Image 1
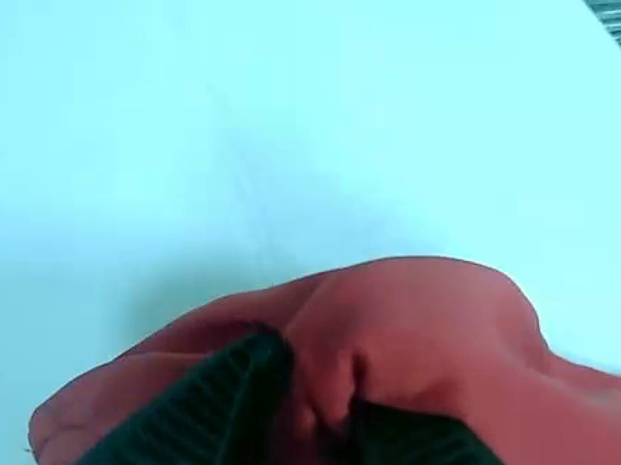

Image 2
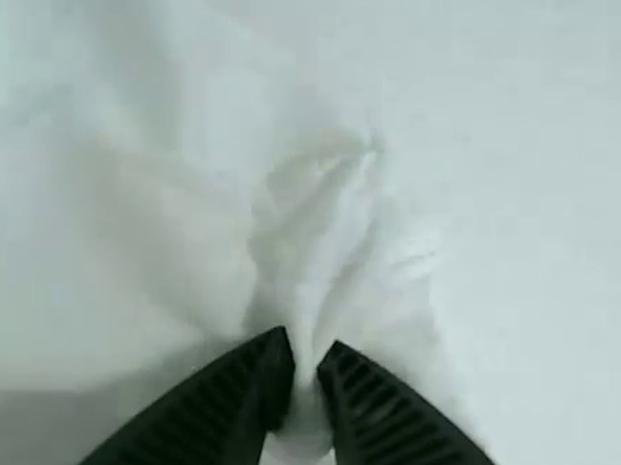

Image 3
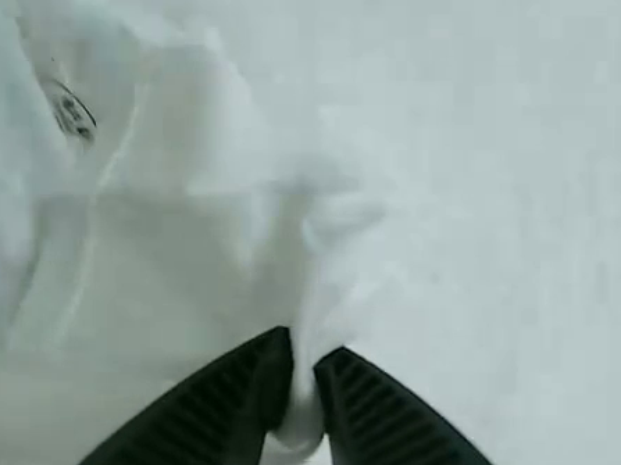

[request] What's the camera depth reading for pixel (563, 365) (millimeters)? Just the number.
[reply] 223
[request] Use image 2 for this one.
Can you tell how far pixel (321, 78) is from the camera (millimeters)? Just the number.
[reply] 152
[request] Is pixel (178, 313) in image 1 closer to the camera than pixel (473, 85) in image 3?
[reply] no
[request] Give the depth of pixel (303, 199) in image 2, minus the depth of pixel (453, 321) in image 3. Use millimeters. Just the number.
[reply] -77
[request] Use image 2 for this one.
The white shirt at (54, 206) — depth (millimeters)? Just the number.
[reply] 139
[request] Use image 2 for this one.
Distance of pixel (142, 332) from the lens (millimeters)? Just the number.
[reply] 139
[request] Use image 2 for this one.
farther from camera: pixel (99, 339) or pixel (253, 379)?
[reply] pixel (99, 339)
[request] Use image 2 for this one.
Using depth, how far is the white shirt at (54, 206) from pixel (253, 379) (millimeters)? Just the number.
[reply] 61
